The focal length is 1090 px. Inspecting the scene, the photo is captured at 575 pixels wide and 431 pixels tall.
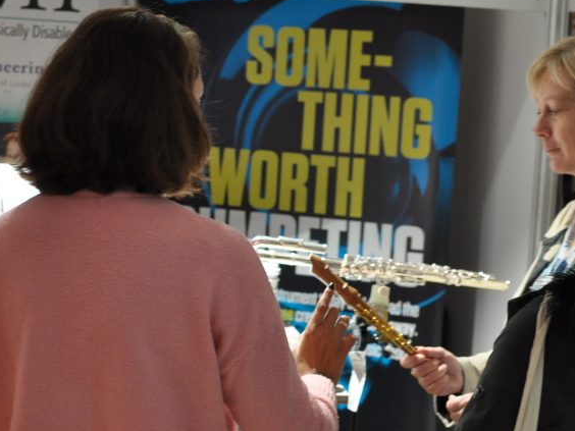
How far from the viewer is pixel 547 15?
3.55m

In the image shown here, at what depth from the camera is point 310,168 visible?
4800mm

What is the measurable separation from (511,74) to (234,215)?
1.35m

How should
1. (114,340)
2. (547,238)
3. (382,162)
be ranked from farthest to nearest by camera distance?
(382,162)
(547,238)
(114,340)

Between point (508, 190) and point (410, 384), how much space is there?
0.97 m

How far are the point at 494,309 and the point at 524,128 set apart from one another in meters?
0.78

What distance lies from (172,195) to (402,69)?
307 cm

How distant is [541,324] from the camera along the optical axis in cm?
184

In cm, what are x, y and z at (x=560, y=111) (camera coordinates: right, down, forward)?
(73, -28, 293)

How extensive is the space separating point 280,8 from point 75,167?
3.21 m

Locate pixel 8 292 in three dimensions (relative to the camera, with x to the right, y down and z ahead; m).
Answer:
(-0.44, 0.12, 1.73)

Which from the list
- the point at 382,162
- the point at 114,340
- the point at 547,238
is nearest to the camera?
the point at 114,340

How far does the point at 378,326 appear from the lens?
2.59 metres

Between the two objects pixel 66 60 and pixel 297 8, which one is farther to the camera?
pixel 297 8

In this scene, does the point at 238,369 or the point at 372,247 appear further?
the point at 372,247

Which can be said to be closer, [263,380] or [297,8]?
[263,380]

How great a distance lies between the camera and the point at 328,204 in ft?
15.7

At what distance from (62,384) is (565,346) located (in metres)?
0.83

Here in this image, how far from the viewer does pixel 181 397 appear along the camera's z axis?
67.1 inches

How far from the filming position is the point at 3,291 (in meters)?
1.74

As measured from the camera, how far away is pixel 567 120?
290 cm

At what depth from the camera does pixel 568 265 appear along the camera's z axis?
8.63ft

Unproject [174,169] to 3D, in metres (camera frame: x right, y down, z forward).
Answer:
(-0.18, -0.07, 1.72)
